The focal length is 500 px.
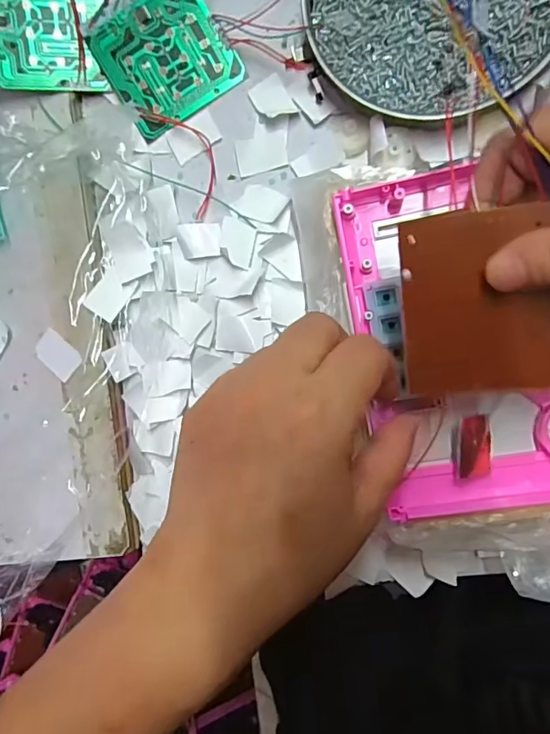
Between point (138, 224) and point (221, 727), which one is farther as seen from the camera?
point (221, 727)

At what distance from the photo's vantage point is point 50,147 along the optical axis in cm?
28.8

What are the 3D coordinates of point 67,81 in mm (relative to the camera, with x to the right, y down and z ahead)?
(-125, -172, 297)

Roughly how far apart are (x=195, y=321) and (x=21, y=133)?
0.466 ft

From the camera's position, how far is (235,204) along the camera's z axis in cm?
29.0

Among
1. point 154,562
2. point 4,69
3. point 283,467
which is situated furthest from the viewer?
point 4,69

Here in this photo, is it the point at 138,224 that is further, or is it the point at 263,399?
the point at 138,224

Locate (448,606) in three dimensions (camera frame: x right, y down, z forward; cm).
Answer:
(10.1, 13.9, 28.9)

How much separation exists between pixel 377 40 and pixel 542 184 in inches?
5.95

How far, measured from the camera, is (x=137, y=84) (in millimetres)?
292

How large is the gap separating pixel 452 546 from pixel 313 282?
0.490 ft

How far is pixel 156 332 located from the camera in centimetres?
29.7

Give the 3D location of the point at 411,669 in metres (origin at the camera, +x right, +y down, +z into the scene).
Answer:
(0.077, 0.170, 0.281)

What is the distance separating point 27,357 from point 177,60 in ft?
0.655

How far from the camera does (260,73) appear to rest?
11.39 inches

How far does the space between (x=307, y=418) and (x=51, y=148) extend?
0.773 ft

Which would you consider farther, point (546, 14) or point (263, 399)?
point (546, 14)

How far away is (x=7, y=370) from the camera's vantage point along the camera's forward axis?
31.1 cm

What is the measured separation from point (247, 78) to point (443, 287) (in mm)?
187

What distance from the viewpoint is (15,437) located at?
30.9cm

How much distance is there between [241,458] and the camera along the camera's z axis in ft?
0.562

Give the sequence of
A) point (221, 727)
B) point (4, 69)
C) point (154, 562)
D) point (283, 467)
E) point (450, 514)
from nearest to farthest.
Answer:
point (283, 467), point (154, 562), point (450, 514), point (4, 69), point (221, 727)

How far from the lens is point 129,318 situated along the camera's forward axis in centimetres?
29.7
